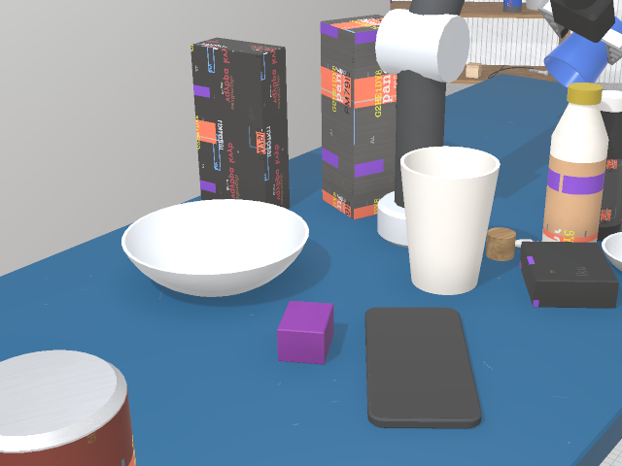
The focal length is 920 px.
depth of the cup at (447, 215) (centimetres) = 76.5
depth of the bowl at (216, 245) (centimetres) = 88.7
depth of the bottle at (576, 168) (centimetres) = 83.4
depth of the box at (568, 275) (centimetres) = 77.8
